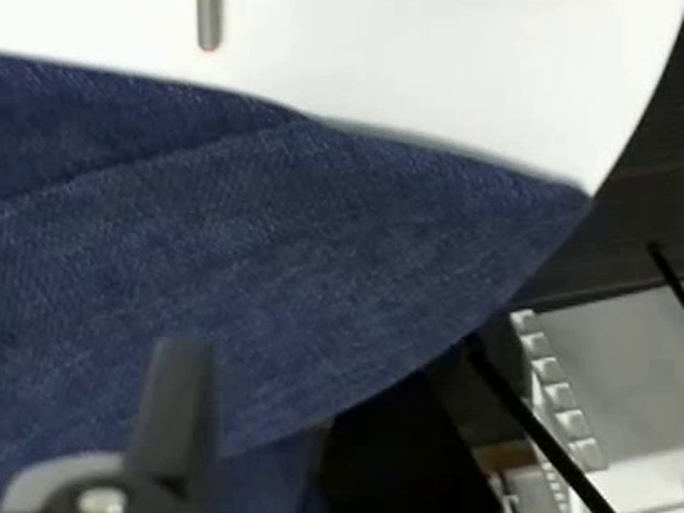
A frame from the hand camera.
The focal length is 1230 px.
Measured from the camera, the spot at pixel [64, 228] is 569 mm away.
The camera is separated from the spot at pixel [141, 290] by 605 mm.
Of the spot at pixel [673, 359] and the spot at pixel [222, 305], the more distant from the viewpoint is the spot at pixel [673, 359].
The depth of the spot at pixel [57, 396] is 640 mm.
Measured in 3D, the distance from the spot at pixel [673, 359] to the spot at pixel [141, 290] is 1115 mm.
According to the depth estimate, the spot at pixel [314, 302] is 635 mm from the camera.
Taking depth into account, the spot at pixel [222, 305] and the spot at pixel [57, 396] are 101 mm apart.
